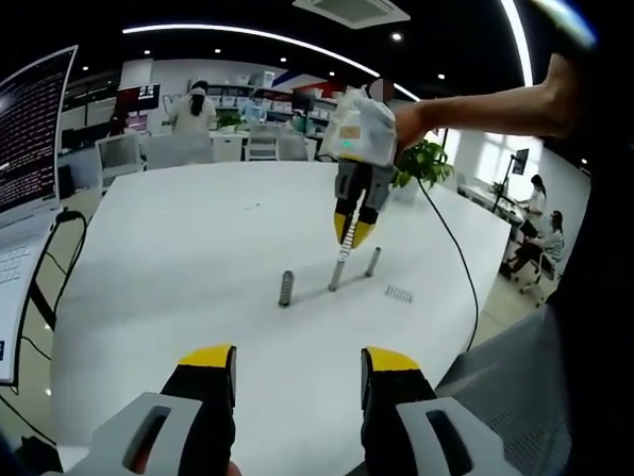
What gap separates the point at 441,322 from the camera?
333mm

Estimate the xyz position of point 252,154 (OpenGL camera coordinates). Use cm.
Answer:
(-88.0, 116.4, -289.9)

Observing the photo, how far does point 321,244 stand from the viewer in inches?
19.34

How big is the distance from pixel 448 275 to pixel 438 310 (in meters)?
0.154

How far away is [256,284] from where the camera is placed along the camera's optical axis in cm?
34.2

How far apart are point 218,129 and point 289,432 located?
399.9cm

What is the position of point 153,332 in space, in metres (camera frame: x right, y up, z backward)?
(-0.207, -0.120, -0.213)

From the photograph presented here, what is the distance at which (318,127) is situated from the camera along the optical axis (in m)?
5.323

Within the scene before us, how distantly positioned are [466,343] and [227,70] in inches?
248.38

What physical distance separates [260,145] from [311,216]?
2667 millimetres

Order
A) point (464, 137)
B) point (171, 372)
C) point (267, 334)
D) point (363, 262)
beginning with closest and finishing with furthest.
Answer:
1. point (171, 372)
2. point (267, 334)
3. point (363, 262)
4. point (464, 137)

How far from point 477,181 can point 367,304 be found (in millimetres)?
5541

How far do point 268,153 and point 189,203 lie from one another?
8.497 ft

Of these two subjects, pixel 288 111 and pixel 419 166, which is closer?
pixel 419 166

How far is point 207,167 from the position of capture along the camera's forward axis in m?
0.939

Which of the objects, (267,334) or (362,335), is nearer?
(267,334)

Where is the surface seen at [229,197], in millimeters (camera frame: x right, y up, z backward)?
(-264, 125, -640)

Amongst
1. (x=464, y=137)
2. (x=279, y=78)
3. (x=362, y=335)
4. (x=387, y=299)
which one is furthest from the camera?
(x=279, y=78)

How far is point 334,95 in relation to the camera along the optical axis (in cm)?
542.8

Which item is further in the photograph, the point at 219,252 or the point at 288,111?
the point at 288,111

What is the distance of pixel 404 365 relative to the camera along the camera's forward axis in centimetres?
8.1

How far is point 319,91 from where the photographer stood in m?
5.063

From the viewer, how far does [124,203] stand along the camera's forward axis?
499 mm
